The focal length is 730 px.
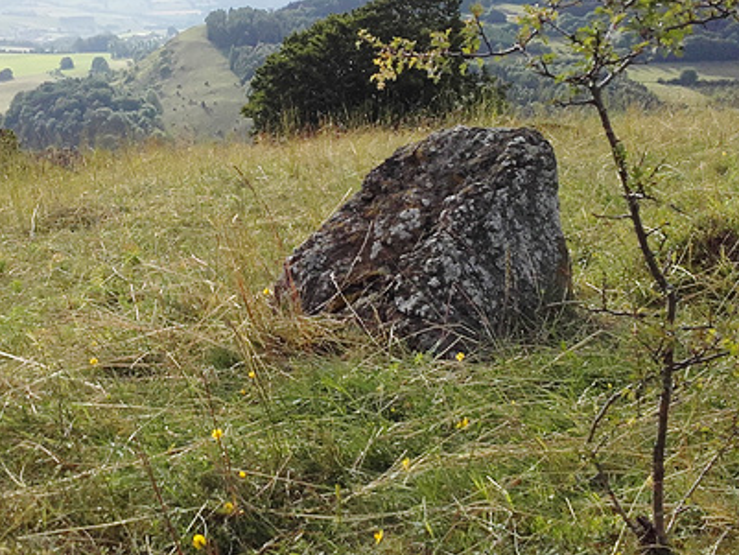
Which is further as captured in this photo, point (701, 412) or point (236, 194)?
point (236, 194)

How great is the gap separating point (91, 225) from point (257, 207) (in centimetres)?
144

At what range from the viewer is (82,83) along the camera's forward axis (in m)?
73.8

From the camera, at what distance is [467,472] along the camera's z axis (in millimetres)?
2504

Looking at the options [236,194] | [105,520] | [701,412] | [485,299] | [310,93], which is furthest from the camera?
[310,93]

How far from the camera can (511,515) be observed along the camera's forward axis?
2.28 m

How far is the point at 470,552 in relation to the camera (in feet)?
7.05

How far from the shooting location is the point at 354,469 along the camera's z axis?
2.51 metres

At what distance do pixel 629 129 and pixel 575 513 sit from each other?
721 centimetres

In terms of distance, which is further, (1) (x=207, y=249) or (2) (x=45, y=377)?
(1) (x=207, y=249)

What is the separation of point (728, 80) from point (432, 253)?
45191 millimetres

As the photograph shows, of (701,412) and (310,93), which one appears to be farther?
(310,93)

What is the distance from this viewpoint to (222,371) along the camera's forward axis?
3.25 meters

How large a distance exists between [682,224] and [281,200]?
10.6 feet

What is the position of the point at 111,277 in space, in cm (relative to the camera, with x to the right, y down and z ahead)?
(-166, 0, 455)

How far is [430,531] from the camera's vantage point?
222 centimetres

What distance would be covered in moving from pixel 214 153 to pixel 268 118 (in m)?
7.32

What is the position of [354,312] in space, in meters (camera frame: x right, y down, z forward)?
(-0.08, 0.17, 3.52)

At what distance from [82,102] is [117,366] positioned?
6848 centimetres

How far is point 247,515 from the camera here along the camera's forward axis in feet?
7.70

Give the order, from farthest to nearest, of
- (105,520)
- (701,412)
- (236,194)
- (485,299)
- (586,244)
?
1. (236,194)
2. (586,244)
3. (485,299)
4. (701,412)
5. (105,520)

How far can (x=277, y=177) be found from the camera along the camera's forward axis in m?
7.48

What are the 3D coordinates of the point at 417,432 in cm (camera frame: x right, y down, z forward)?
(17, 56, 272)
